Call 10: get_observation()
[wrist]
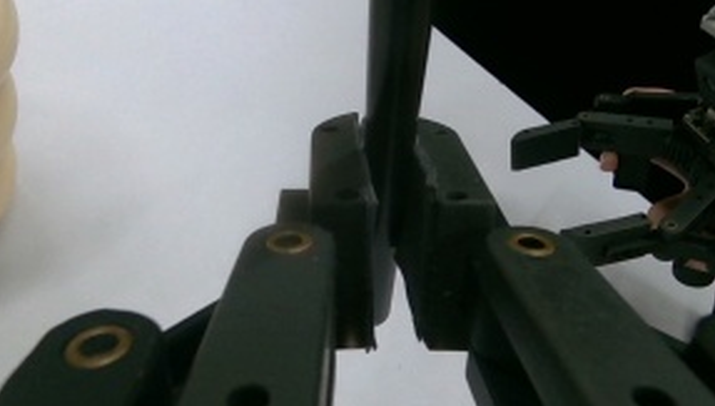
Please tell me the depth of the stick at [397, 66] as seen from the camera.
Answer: about 3.4 inches
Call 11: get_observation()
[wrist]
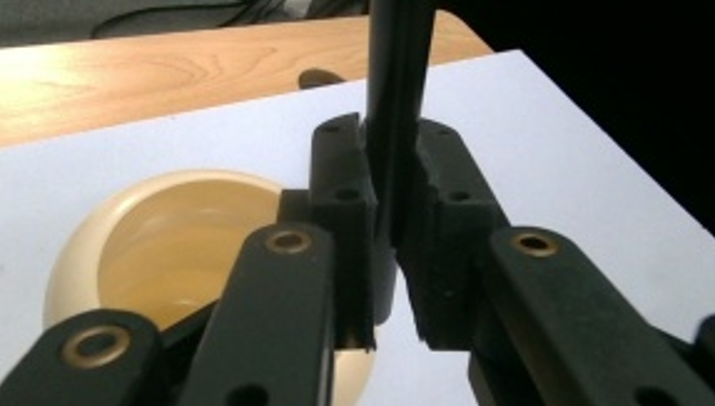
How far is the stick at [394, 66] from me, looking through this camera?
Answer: about 3.5 inches
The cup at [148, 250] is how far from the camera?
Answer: about 7.6 inches
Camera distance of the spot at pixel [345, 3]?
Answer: about 61.0 inches
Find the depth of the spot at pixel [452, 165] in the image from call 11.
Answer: about 3.8 inches
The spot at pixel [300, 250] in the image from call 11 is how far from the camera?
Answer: about 3.0 inches
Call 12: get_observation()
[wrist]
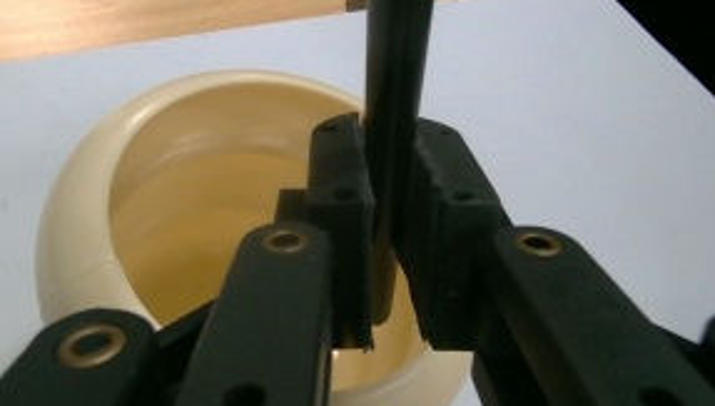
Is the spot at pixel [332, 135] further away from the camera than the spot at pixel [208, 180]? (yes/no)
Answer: no
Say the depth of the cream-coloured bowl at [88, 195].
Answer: about 4.1 inches
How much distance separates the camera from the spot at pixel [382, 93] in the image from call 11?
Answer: about 3.6 inches
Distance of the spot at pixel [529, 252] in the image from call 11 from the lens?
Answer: about 3.0 inches
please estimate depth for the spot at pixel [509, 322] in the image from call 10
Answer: about 2.8 inches
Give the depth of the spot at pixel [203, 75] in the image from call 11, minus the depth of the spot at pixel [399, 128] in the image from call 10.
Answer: 11.9 inches
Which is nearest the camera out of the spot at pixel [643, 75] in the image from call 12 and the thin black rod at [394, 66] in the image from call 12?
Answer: the thin black rod at [394, 66] in the image from call 12
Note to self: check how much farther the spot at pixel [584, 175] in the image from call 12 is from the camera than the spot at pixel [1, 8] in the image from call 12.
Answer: about 2.4 inches
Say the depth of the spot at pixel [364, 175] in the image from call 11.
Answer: about 3.7 inches
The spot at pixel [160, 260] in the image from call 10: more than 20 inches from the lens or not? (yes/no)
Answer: no
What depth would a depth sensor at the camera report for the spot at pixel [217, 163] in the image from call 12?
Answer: about 6.1 inches
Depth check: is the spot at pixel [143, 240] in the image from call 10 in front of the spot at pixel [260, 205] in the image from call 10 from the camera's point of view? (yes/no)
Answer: yes
